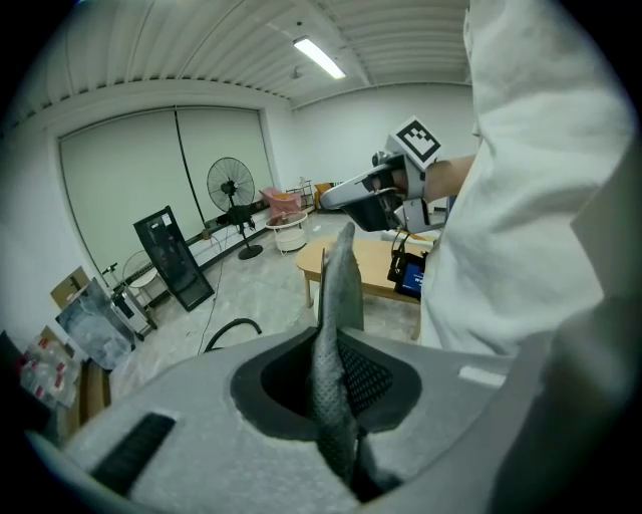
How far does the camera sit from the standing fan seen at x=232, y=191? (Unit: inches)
74.3 inches.
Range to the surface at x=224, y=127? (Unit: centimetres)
204.6 centimetres.
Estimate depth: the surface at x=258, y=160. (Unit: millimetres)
2876 millimetres.
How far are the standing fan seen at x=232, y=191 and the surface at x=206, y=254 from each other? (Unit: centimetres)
109.5 centimetres.
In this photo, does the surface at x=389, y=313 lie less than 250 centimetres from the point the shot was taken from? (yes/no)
Yes.
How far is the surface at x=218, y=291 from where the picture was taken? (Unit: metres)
1.603 metres.
